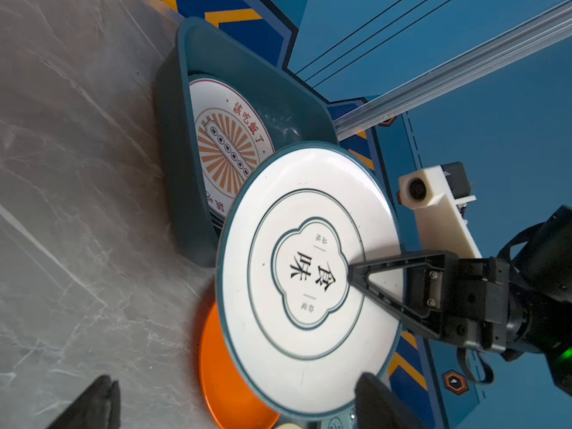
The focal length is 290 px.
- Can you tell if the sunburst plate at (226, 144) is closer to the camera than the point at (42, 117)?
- No.
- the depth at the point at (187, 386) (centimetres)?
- Approx. 26.2 cm.
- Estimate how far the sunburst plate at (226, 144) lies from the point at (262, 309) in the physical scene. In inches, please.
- Approx. 8.7 in.
